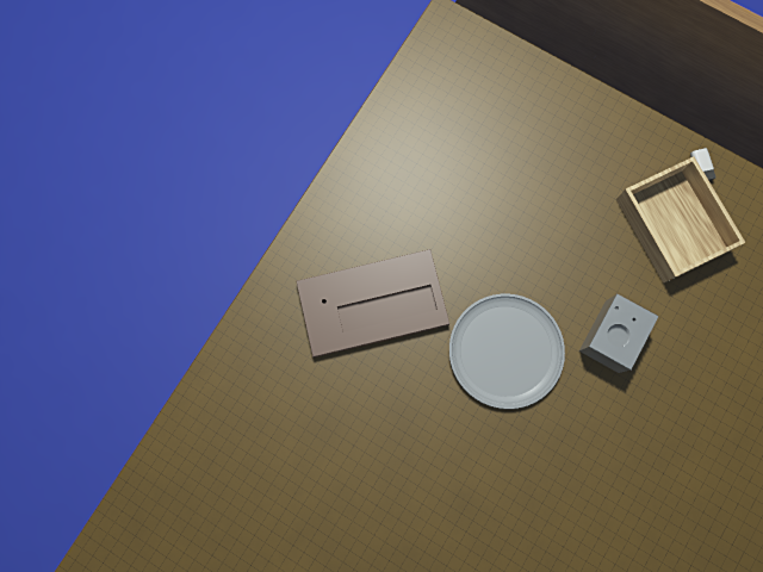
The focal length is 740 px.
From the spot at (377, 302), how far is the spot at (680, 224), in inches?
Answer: 16.9 in
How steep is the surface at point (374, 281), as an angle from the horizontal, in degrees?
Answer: 0°
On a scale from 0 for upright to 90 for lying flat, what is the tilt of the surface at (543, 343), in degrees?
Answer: 90°
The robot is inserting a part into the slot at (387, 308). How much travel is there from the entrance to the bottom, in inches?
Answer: 0.3 in
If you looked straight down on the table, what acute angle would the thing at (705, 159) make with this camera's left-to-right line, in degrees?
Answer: 77°
